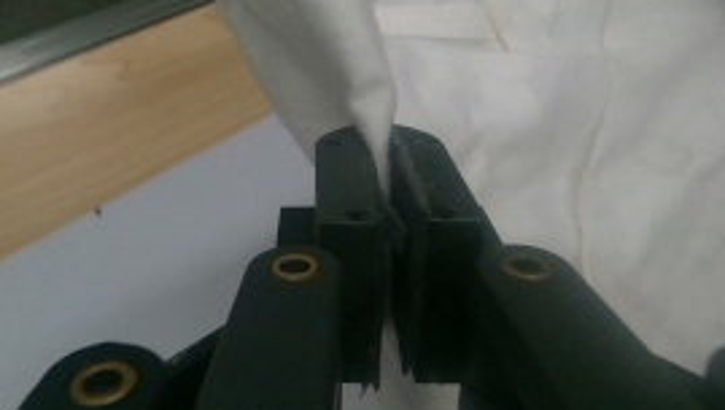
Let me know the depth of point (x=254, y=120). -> 31.6 cm or so.
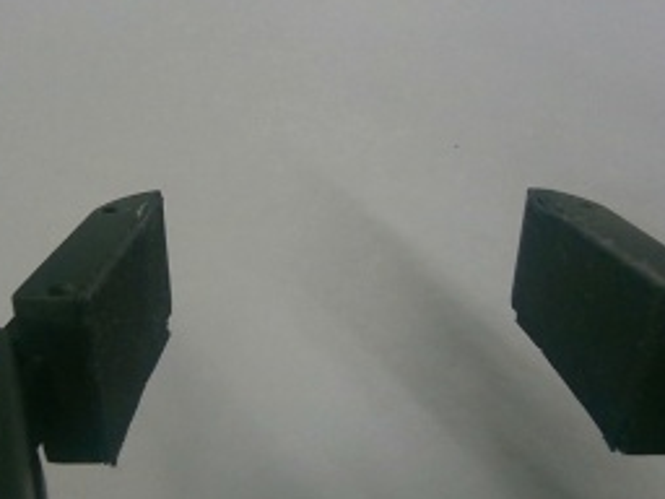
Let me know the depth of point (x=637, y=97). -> 15.2 cm or so.
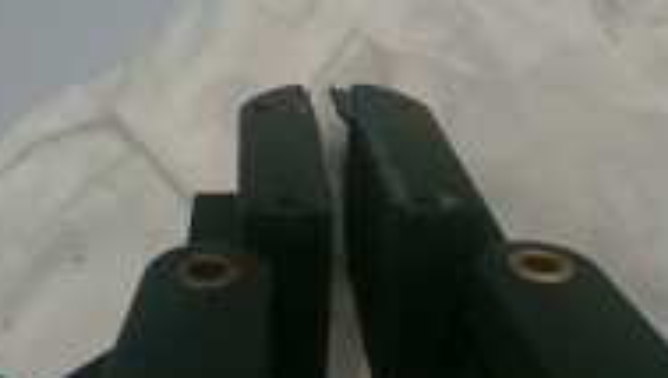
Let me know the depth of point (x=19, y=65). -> 21.8 cm or so.
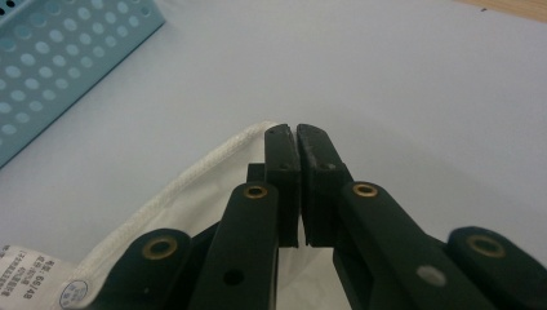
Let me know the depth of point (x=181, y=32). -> 28.4 cm or so.
